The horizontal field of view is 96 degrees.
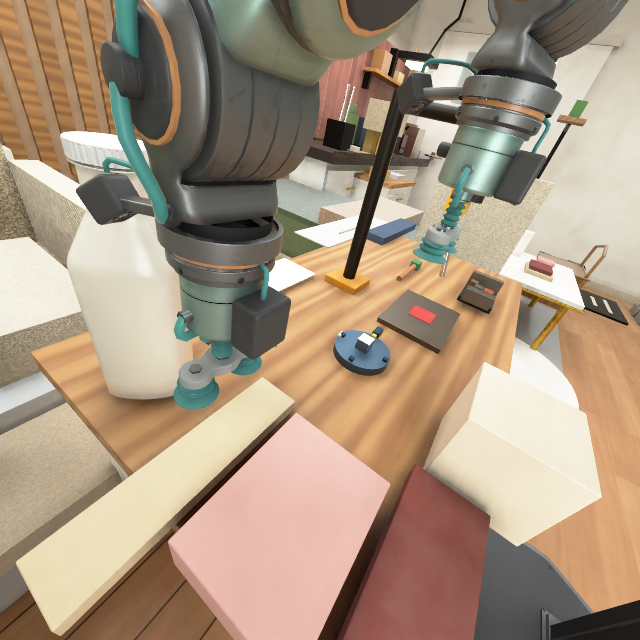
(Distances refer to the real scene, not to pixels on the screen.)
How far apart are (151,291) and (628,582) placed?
1.833 m

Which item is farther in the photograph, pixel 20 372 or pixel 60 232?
pixel 60 232

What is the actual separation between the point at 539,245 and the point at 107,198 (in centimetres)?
520.1

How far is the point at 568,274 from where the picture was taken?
249.6 cm

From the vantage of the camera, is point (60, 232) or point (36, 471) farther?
point (60, 232)

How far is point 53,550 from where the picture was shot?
10.06 inches

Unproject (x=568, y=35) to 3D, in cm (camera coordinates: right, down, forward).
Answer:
(16.5, -18.9, 19.0)

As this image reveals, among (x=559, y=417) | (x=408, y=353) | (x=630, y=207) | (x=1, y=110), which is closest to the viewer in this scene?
(x=559, y=417)

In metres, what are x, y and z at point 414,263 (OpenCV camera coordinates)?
(0.337, -0.201, 1.021)

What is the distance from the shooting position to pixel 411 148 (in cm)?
391.5

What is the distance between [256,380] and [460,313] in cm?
63.4

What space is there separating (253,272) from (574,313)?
402.6 cm

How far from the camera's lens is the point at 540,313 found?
2.868 m

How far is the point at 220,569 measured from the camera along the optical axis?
239 mm

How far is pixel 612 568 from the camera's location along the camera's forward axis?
1094 millimetres

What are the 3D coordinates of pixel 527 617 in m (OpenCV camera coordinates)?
(0.522, 0.749, 0.721)

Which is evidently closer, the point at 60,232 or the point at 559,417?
the point at 559,417

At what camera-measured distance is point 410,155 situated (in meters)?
3.956

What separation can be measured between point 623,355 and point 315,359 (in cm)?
333.7

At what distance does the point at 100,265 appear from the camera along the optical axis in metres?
0.289

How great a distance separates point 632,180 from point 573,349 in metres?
2.615

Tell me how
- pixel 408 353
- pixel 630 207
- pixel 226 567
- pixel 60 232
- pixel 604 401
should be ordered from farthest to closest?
pixel 630 207
pixel 604 401
pixel 60 232
pixel 408 353
pixel 226 567

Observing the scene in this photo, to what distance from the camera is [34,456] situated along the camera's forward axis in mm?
626
